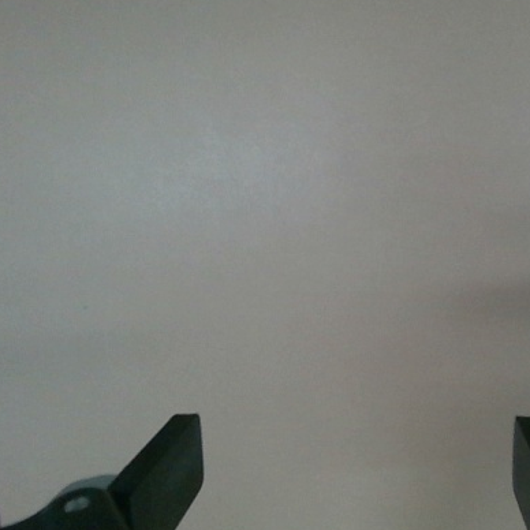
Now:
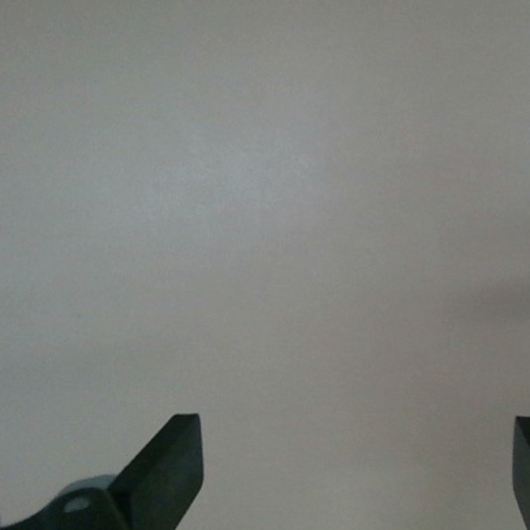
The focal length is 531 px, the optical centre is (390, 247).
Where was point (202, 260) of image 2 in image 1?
[213, 254]
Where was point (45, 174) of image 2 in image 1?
[55, 163]
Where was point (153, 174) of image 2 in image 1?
[165, 166]
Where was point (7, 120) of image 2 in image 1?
[16, 107]
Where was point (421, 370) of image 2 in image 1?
[430, 370]
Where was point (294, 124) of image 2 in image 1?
[309, 120]
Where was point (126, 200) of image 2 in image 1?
[136, 191]
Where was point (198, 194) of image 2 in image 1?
[210, 188]
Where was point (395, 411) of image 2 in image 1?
[403, 411]
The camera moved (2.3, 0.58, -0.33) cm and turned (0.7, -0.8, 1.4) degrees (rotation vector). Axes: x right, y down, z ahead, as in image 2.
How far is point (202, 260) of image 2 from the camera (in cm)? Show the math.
Same point in image 1: (213, 254)
Lens distortion: small
Corrected for the turn = (213, 254) rotated by (-0.7, 0.8, -1.4) degrees = (221, 265)
Shift in x = 221 - 202 = 19 px
Pixels from centre = 221 - 390 = -169 px
Depth = (focal length * move right - pixels from centre * move ahead) / shift = (531 * 2.3 - (-169) * (-0.33)) / 19 = (1221.3 - 55.77) / 19 = 1165.53 / 19 = 61.3 cm
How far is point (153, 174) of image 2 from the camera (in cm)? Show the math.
Same point in image 1: (165, 166)
Lens distortion: small
Corrected for the turn = (165, 166) rotated by (-0.7, 0.8, -1.4) degrees = (172, 178)
Shift in x = 172 - 153 = 19 px
Pixels from centre = 172 - 390 = -218 px
Depth = (focal length * move right - pixels from centre * move ahead) / shift = (531 * 2.3 - (-218) * (-0.33)) / 19 = (1221.3 - 71.94) / 19 = 1149.36 / 19 = 60.5 cm
